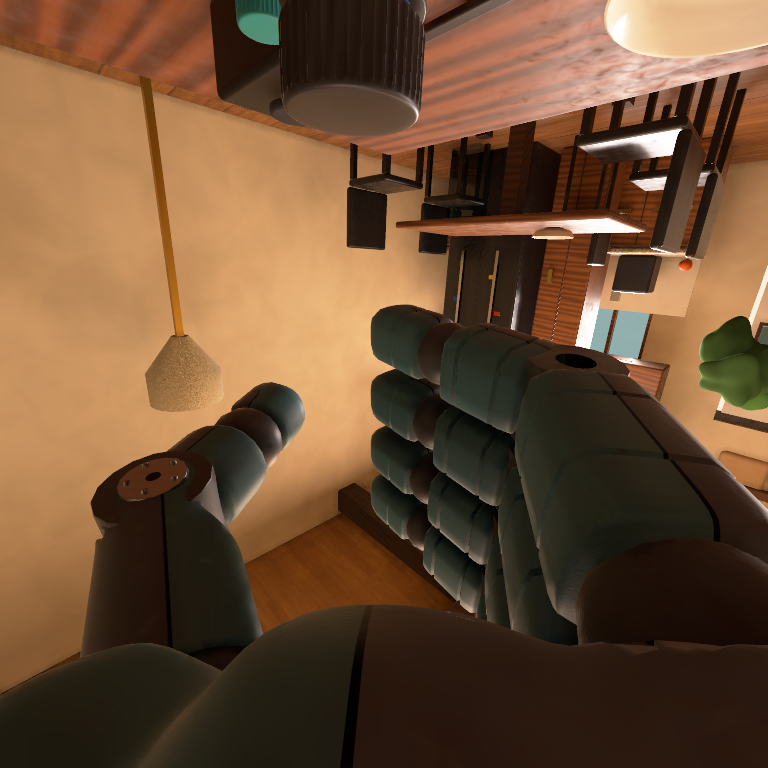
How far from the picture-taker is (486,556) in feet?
0.420

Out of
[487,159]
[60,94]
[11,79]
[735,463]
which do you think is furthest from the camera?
[735,463]

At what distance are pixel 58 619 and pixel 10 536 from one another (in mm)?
879

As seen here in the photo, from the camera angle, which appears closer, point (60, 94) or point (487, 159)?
point (60, 94)

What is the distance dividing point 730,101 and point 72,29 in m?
2.894

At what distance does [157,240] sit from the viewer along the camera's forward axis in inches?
108.72

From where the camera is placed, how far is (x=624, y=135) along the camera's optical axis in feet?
5.205

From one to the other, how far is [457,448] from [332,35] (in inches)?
4.22

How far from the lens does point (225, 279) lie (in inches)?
124.86

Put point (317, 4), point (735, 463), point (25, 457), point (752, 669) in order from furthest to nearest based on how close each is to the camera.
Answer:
point (735, 463)
point (25, 457)
point (317, 4)
point (752, 669)

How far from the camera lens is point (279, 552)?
4.262 m

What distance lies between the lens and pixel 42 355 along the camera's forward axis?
8.131ft

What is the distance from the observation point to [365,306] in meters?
4.346

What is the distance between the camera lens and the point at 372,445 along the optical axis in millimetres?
169

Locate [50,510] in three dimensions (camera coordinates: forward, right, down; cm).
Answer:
(272.8, -247.9, 94.0)

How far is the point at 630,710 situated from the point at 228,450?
0.123 meters

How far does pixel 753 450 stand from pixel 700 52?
16.861 feet

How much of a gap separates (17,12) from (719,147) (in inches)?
115.68

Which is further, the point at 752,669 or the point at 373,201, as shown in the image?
the point at 373,201

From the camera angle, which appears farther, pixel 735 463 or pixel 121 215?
pixel 735 463

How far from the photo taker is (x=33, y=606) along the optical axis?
280.7 cm

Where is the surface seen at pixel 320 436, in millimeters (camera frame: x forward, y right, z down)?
(4375, -757, 626)

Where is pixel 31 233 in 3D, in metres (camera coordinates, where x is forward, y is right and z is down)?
(2.298, -2.208, -0.943)
